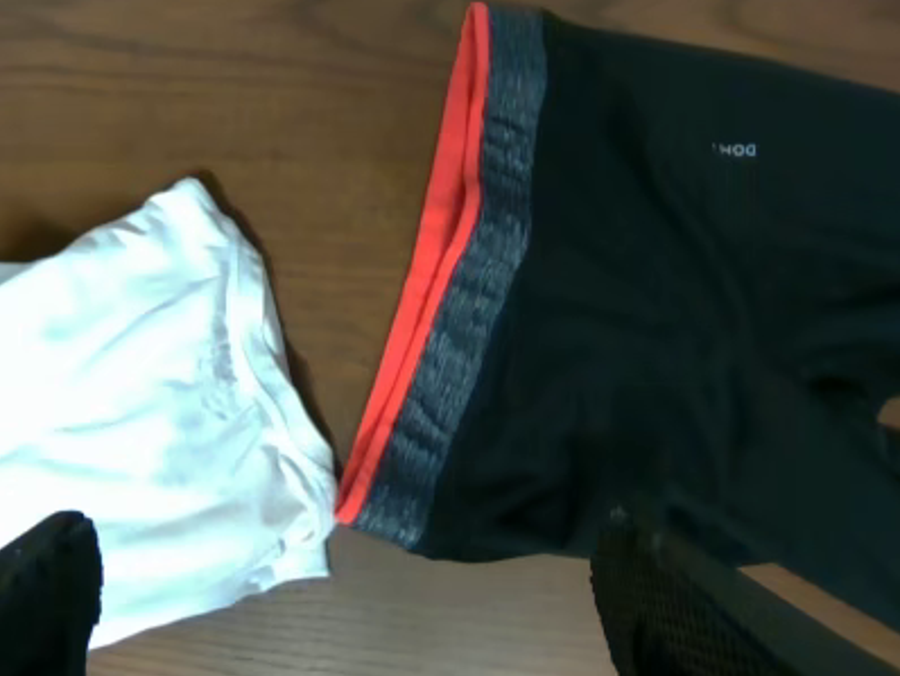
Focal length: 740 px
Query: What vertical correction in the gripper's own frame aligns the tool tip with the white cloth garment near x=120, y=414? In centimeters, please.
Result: 16.1 centimeters down
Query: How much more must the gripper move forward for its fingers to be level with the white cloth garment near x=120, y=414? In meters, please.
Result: Approx. 0.250 meters
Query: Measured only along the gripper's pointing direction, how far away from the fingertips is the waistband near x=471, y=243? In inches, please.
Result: Approx. 13.7 inches
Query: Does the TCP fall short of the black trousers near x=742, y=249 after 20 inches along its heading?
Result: No
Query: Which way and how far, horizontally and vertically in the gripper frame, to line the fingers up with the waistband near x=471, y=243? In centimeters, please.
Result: 7.5 centimeters to the right; 10.2 centimeters down
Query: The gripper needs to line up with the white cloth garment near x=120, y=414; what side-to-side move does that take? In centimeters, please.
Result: 12.1 centimeters to the left
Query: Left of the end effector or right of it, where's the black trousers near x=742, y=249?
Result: Right
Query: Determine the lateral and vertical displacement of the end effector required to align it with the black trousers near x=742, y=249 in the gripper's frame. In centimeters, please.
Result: 24.5 centimeters to the right; 10.7 centimeters down
